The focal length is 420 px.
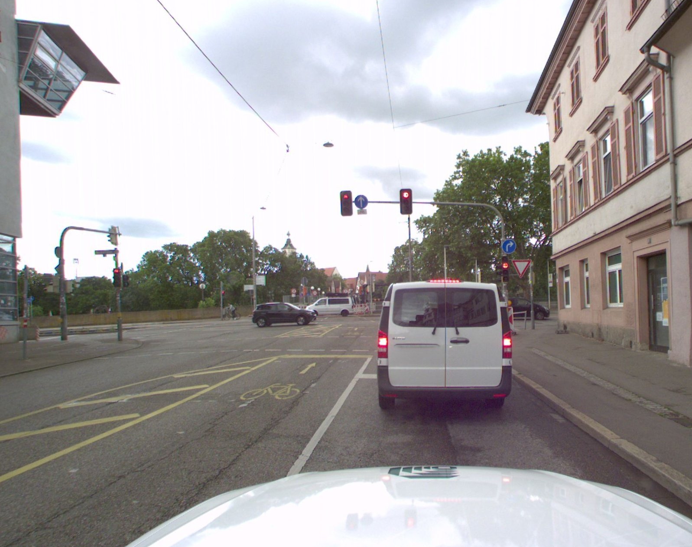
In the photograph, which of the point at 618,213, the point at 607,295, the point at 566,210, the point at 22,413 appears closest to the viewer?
the point at 22,413

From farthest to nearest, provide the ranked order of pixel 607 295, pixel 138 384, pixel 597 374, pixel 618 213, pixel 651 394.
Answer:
1. pixel 607 295
2. pixel 618 213
3. pixel 138 384
4. pixel 597 374
5. pixel 651 394

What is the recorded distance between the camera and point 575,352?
10.6 m

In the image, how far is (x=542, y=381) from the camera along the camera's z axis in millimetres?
6985

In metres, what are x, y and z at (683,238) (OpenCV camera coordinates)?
(7.32, -0.78, 8.05)

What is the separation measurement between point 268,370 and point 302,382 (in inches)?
71.0

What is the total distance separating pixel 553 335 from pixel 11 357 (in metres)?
18.7

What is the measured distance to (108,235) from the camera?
98.5ft

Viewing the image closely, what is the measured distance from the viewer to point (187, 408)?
22.1 ft

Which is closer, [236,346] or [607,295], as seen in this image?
[607,295]

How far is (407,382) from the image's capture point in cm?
540

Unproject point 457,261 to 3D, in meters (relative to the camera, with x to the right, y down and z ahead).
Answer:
(13.89, -1.44, 49.76)

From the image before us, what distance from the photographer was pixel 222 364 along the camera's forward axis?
1124 centimetres

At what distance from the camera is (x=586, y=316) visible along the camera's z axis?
14115mm

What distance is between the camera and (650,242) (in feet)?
31.2

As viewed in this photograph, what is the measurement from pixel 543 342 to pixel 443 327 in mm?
9992

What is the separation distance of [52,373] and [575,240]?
1681 cm

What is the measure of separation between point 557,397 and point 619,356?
16.6 feet

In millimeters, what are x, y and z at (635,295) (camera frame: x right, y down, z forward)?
(7882, 558, 10235)

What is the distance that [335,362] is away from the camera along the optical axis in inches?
433

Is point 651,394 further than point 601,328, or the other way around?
point 601,328

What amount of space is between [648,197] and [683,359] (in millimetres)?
4105

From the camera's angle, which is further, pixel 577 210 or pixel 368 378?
pixel 577 210
